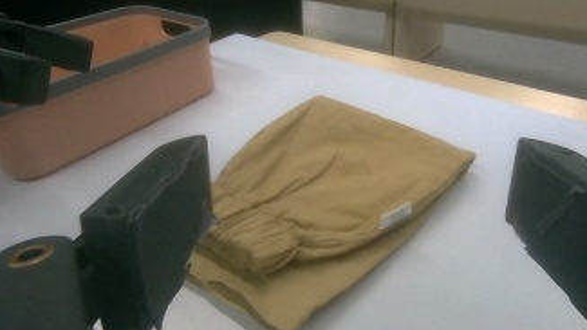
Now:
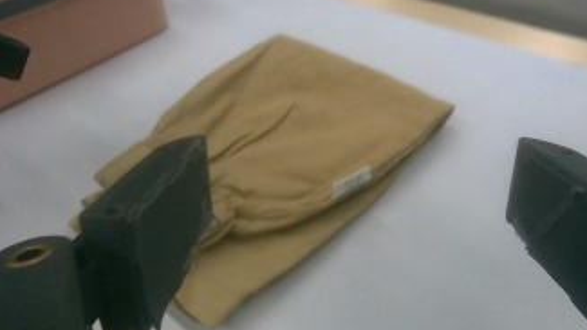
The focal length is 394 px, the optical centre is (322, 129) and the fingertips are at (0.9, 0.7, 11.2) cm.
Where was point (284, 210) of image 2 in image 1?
[339, 239]
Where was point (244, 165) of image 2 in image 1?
[301, 203]
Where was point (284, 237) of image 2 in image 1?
[340, 262]
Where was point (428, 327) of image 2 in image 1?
out of view
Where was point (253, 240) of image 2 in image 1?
[314, 265]
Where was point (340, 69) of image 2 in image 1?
[374, 124]
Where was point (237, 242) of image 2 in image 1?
[300, 267]
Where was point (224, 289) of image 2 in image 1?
[295, 305]
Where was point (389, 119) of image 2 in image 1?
[420, 165]
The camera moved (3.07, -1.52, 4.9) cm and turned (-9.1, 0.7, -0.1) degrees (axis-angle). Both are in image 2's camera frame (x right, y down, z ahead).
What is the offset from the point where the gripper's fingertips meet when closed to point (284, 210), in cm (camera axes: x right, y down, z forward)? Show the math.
Match in image 1: (339, 239)
Lens distortion: small
Without the rotation = (339, 239) rotated by (9.1, -0.7, 0.1) degrees = (334, 174)
Parallax in x = 334 - 284 = 50 px
Pixels from centre = 334 - 322 = 12 px
Depth = (focal length × move right - pixels from centre × move ahead) / parallax = (394 × 3.07 - 12 × 4.9) / 50 = (1209.58 - 58.8) / 50 = 1150.78 / 50 = 23.0 cm
Right of the camera = (x - centre x) × depth / focal length = (284 - 322) × 23.0 / 394 = -2.2 cm
Down from the camera = (y - centre y) × depth / focal length = (210 - 129) × 23.0 / 394 = 4.7 cm
Offset = (right, down, depth) - fingertips = (-2.2, 4.7, 23.0) - (0.9, 0.7, 11.2) = (-3.1, 4.0, 11.8) cm
Between the fingers? no
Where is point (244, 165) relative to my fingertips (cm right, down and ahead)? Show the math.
Match in image 1: (301, 203)
Lens distortion: small
Without the rotation = (301, 203) rotated by (9.1, -0.7, 0.1) degrees = (296, 140)
Parallax in x = 296 - 244 = 52 px
Pixels from centre = 296 - 322 = -26 px
Depth = (focal length × move right - pixels from centre × move ahead) / parallax = (394 × 3.07 - (-26) × 4.9) / 52 = (1209.58 - (-127.4)) / 52 = 1336.98 / 52 = 25.7 cm
Right of the camera = (x - centre x) × depth / focal length = (244 - 322) × 25.7 / 394 = -5.1 cm
Down from the camera = (y - centre y) × depth / focal length = (165 - 129) × 25.7 / 394 = 2.3 cm
Offset = (right, down, depth) - fingertips = (-5.1, 2.3, 25.7) - (0.9, 0.7, 11.2) = (-6.0, 1.6, 14.5) cm
Between the fingers? no
